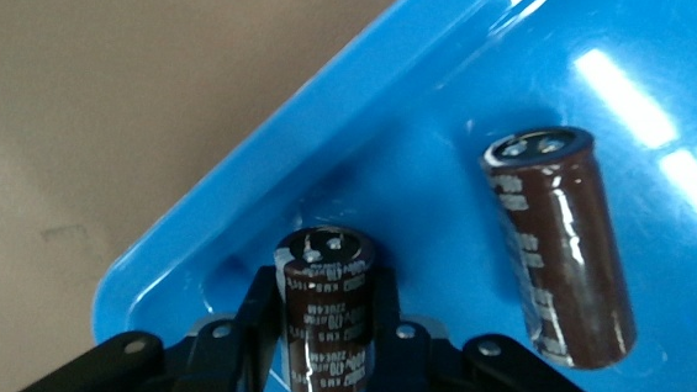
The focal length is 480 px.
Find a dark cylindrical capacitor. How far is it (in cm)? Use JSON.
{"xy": [544, 175], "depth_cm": 11.4}
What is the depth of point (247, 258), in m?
0.162
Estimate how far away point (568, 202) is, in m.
0.115
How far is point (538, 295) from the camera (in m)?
0.126
